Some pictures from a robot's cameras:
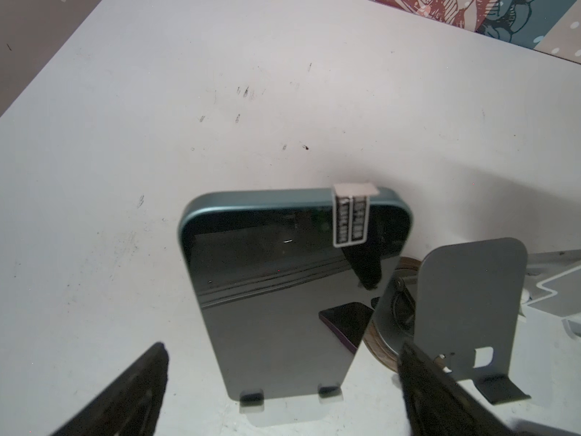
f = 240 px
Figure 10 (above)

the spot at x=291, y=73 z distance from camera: 302 mm
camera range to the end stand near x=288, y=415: 193 mm
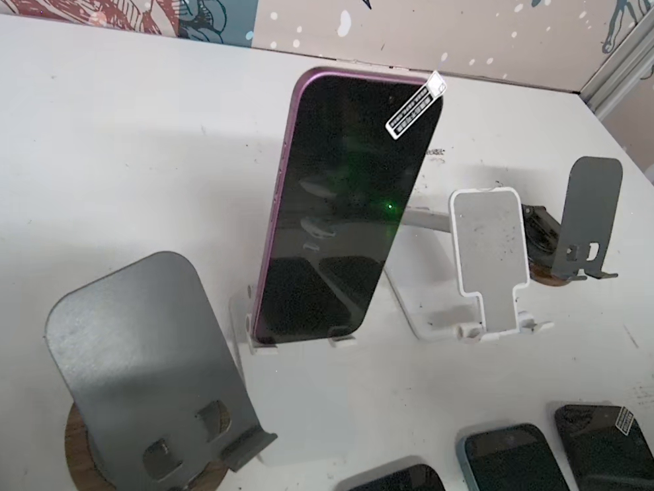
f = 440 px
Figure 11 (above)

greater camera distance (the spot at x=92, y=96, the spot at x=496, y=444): The spot at x=92, y=96
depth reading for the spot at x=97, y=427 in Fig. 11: 170 mm
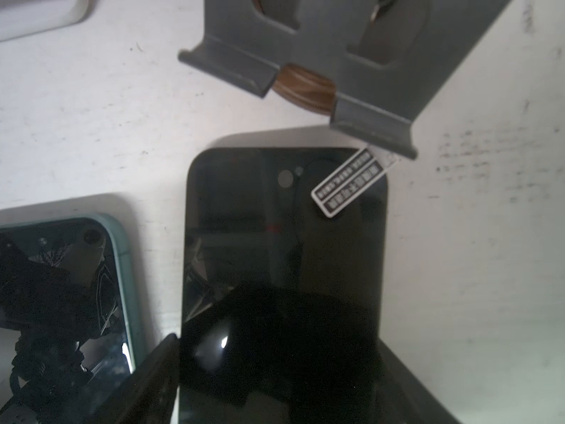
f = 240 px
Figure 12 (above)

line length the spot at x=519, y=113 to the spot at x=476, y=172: 26 mm
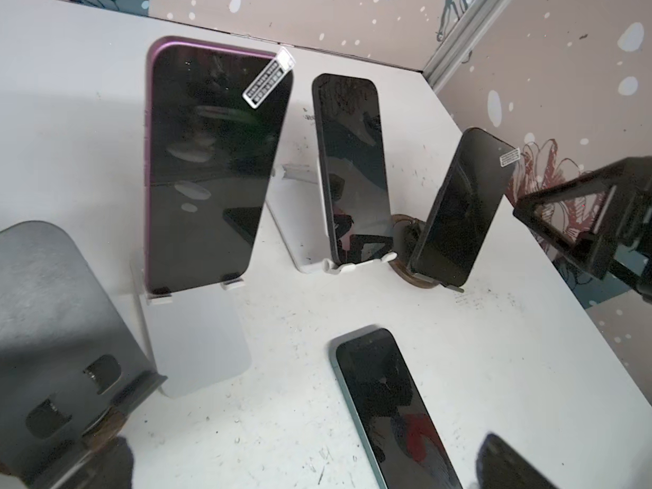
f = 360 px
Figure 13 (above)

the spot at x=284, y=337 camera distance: 300 mm
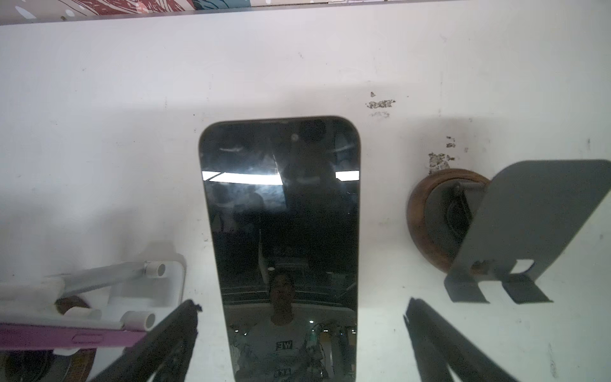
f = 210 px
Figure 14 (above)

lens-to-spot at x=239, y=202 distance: 99 mm
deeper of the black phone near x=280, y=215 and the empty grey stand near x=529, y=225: The empty grey stand
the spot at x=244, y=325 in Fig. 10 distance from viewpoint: 101 mm
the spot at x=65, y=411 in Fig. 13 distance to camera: 161 mm
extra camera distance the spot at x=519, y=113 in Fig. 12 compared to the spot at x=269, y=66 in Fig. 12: 29 mm
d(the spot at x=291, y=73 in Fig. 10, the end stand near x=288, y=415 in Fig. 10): 329 mm
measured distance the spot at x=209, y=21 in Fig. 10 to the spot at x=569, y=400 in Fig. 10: 529 mm
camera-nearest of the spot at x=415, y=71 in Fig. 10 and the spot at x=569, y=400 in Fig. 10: The spot at x=569, y=400 in Fig. 10
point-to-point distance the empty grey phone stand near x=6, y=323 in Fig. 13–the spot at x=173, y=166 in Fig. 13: 97 mm
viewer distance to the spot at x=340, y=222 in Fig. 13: 298 mm
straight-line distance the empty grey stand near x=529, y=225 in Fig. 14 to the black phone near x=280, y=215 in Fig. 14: 155 mm
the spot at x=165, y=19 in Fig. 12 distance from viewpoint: 92 mm
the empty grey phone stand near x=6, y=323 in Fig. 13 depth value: 146 mm
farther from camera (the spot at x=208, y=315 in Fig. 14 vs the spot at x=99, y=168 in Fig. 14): The spot at x=99, y=168 in Fig. 14
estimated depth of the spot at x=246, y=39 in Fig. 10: 314 mm
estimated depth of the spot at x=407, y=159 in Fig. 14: 219 mm
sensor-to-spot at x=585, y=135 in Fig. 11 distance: 664 mm
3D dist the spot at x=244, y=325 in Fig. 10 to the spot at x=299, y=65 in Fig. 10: 305 mm
